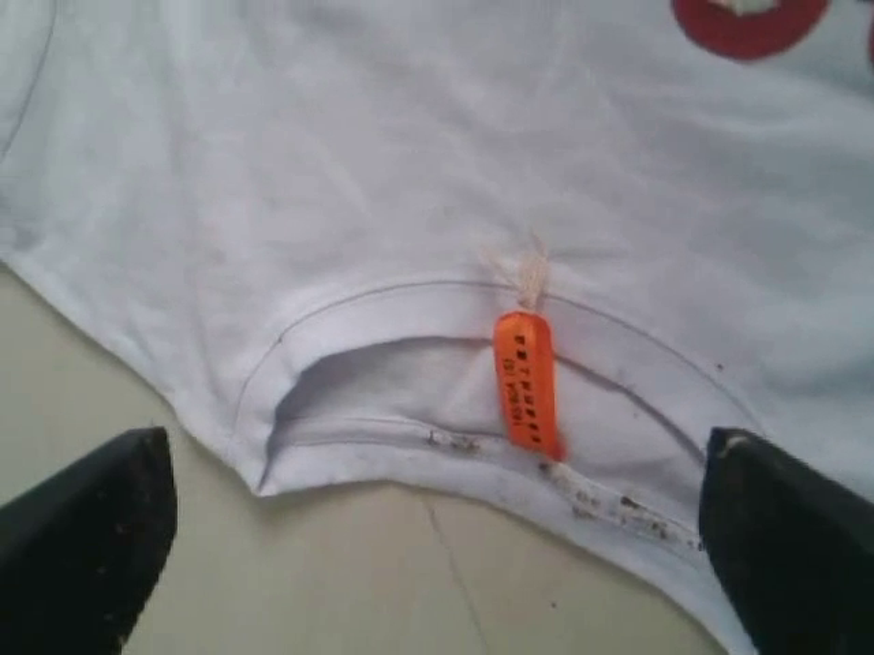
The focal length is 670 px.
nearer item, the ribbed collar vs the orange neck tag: orange neck tag
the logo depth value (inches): 7
